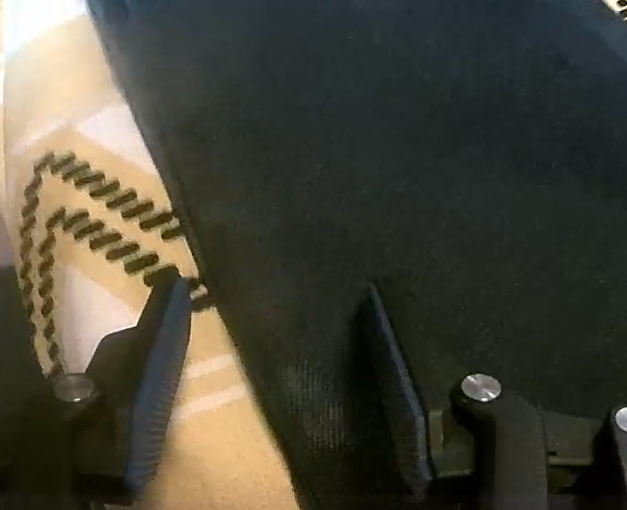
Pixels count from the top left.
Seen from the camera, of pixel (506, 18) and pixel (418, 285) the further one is pixel (506, 18).
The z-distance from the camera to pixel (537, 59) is 0.162 m.
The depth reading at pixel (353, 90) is 0.160 m.
